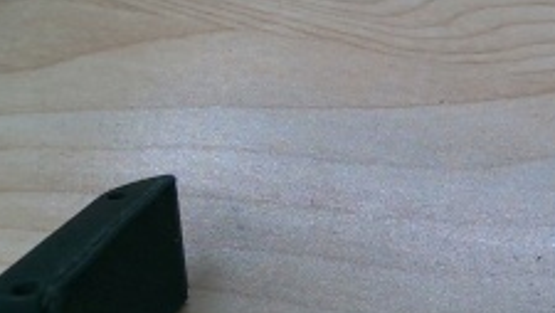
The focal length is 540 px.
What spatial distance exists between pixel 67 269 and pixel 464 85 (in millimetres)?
91

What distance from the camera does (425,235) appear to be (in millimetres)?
103

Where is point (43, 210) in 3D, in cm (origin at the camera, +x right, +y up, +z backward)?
(-4.7, -1.1, -11.7)

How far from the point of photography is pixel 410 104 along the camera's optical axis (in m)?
0.12

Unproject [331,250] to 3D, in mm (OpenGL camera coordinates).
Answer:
(11, -18, -104)

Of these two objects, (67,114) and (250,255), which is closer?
(250,255)

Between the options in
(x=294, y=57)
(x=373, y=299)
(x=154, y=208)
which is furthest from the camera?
(x=294, y=57)

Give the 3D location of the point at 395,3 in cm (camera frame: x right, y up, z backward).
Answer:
(3.0, 3.8, -13.2)

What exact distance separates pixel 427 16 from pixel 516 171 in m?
0.05

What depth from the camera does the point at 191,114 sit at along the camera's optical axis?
0.407 ft

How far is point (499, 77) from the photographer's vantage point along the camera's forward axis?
118 mm

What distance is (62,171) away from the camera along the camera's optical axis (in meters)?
0.12

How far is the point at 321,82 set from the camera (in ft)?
0.41

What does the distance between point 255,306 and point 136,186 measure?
0.03 meters

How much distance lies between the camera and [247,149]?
118 millimetres

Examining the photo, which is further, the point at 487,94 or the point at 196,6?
the point at 196,6

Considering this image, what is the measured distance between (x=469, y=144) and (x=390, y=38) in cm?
3.4

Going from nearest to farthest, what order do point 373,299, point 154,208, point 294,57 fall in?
point 154,208 → point 373,299 → point 294,57

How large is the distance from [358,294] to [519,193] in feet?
0.13

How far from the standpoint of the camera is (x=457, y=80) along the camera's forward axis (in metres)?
0.12

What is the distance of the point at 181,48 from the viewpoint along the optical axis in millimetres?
134

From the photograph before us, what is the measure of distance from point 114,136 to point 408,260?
68mm

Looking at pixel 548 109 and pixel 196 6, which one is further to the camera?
pixel 196 6
